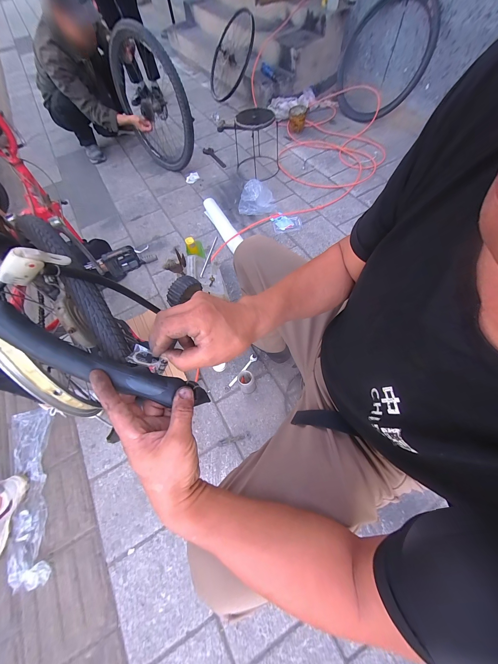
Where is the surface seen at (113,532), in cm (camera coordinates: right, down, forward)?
(-42.5, 62.9, 74.6)

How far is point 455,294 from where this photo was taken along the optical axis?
181 millimetres

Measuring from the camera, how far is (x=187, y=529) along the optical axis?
0.26m

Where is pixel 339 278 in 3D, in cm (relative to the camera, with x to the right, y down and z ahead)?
(14.5, -8.6, 38.2)

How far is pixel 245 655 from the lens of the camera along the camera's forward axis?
2.022 ft

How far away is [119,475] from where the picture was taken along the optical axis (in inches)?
32.55

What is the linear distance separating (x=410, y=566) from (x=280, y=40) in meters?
2.73

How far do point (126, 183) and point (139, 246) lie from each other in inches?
23.32

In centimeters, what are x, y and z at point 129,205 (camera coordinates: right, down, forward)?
(-73.3, -77.6, 145.8)

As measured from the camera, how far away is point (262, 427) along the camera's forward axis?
867 mm

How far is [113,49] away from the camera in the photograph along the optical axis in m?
1.13

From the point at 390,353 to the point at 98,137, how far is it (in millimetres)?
2244

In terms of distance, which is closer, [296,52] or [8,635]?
[8,635]

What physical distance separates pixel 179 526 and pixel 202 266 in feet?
2.45

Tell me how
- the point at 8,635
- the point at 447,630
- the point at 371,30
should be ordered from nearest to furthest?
the point at 447,630, the point at 8,635, the point at 371,30

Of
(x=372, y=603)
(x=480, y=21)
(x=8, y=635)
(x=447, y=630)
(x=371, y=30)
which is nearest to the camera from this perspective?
(x=447, y=630)

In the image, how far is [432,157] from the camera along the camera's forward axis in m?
0.21

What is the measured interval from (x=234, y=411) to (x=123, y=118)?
1.72 m

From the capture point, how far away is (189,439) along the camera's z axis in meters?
0.28

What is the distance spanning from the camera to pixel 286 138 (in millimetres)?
1734

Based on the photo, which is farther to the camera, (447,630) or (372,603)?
(372,603)

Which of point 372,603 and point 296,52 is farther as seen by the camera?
point 296,52
